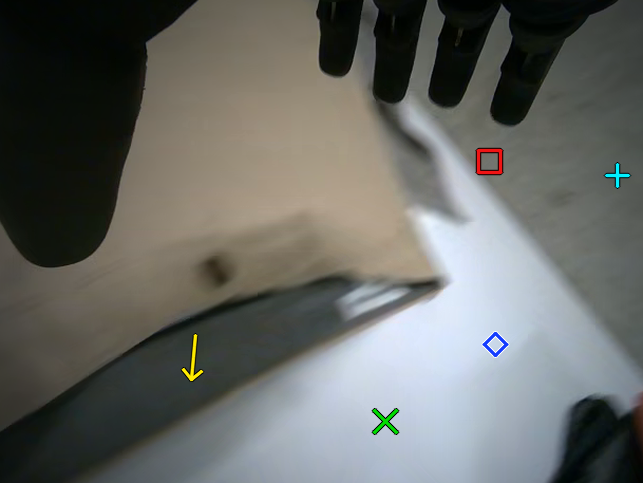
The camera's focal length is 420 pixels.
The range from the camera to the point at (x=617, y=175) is 48.9 centimetres.
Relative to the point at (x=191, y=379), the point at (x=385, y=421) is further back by 4.4 centimetres.
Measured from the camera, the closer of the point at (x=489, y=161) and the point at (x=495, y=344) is the point at (x=495, y=344).
